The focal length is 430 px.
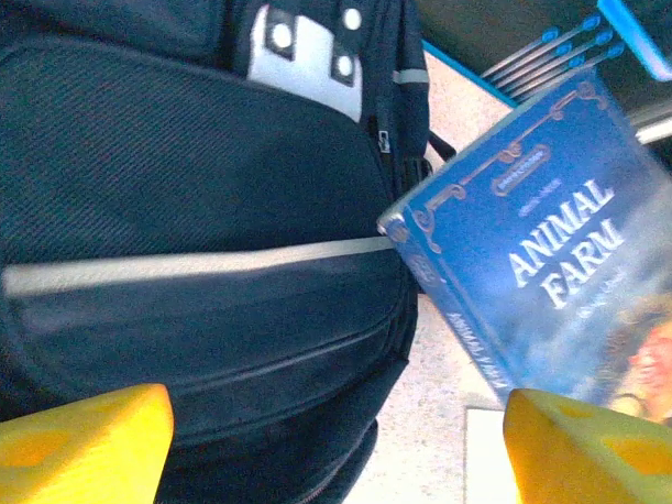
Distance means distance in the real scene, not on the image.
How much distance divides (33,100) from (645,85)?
73.5 centimetres

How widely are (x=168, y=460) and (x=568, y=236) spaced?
209 mm

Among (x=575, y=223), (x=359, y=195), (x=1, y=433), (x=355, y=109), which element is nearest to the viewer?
(x=1, y=433)

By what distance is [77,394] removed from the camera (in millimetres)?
164

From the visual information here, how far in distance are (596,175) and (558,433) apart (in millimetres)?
168

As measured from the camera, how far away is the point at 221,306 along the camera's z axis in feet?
0.68

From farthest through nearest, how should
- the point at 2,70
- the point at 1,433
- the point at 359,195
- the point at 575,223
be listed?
the point at 359,195 > the point at 575,223 > the point at 2,70 > the point at 1,433

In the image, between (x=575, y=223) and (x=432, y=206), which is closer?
(x=432, y=206)

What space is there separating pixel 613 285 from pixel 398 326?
14.8 cm

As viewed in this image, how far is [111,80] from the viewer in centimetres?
18.7

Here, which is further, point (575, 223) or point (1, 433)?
point (575, 223)

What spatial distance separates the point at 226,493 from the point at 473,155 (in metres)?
0.18

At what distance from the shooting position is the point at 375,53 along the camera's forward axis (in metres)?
0.33

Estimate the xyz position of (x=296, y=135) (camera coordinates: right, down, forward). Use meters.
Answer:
(-0.023, -0.068, 0.252)

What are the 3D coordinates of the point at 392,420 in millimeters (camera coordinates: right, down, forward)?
(46, 137, 348)

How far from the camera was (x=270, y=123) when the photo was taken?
24.0 cm

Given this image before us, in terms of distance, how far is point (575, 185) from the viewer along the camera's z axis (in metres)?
0.20

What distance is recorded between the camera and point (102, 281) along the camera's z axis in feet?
0.57

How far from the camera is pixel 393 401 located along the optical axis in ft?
1.16

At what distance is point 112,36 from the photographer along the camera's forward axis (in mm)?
195

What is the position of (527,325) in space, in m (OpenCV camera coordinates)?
(0.077, 0.029, 0.173)

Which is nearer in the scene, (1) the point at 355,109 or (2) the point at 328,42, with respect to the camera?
(2) the point at 328,42
